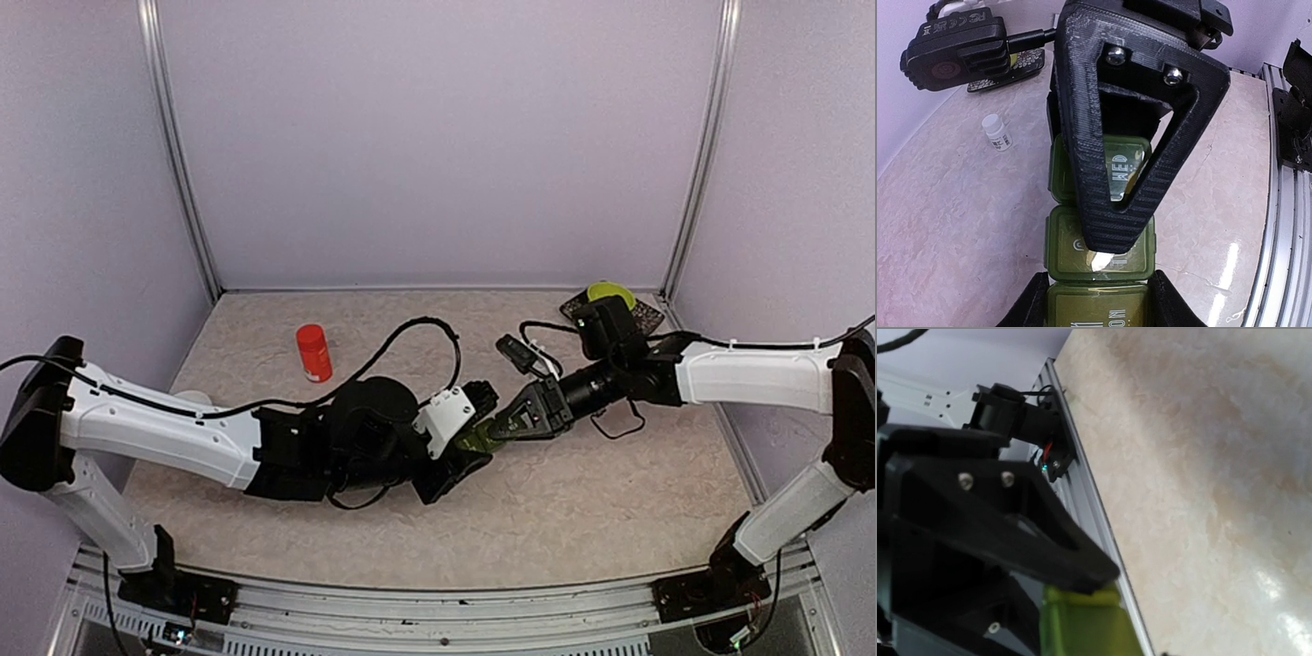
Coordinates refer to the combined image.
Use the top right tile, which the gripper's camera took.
The breadth of the small white bottle near x=996, y=131 is about 0.033 metres.
A string stretched from the containers near x=1081, y=249 to the small white bottle near x=996, y=131 would measure 0.315 metres.
For the containers near x=1081, y=249 versus the small white bottle near x=996, y=131, closer to the camera is the containers.
The metal rail near x=1284, y=224 lies at roughly 0.231 metres from the camera.
